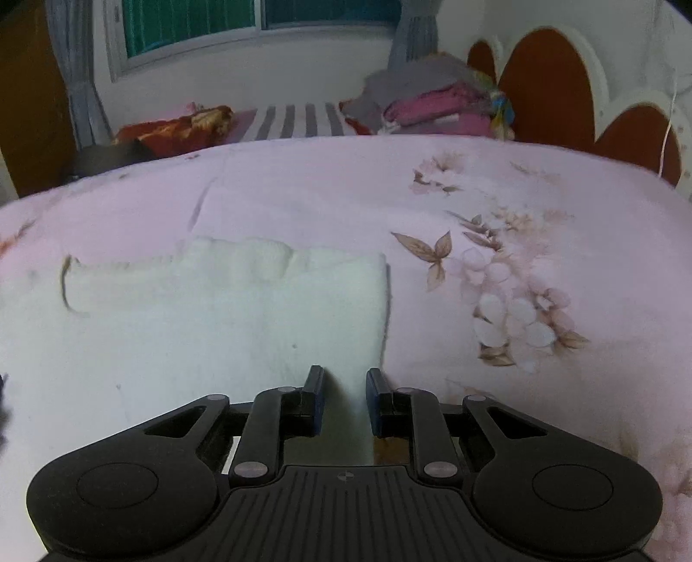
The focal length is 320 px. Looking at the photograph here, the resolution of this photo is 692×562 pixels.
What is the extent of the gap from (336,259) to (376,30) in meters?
1.72

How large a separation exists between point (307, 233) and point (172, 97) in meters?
1.76

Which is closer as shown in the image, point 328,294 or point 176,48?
point 328,294

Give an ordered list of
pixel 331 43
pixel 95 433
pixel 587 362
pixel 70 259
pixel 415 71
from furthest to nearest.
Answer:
1. pixel 331 43
2. pixel 415 71
3. pixel 70 259
4. pixel 587 362
5. pixel 95 433

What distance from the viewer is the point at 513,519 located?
0.04 meters

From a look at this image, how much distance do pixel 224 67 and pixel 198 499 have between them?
185.1 centimetres

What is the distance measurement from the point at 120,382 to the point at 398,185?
0.913 feet

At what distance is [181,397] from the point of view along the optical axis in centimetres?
14.0

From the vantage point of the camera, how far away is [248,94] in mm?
1398

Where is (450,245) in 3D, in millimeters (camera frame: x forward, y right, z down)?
(237, 81, -41)

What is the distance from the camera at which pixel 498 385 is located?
16.0cm

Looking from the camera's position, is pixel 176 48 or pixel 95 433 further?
pixel 176 48

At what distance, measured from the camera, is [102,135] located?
1256mm

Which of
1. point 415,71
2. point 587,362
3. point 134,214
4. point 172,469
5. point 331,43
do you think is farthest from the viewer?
point 331,43

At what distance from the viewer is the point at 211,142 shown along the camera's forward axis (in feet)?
3.15

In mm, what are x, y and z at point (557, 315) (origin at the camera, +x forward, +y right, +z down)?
(189, 148, 12)

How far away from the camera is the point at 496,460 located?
56mm

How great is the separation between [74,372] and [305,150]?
320 millimetres

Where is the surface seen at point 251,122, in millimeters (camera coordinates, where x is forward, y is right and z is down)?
(1273, -430, -813)

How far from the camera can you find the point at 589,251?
0.23 metres

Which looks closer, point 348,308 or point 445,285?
point 348,308

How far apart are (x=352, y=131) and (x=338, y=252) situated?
1.10 meters

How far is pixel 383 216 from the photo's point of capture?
25.9 centimetres
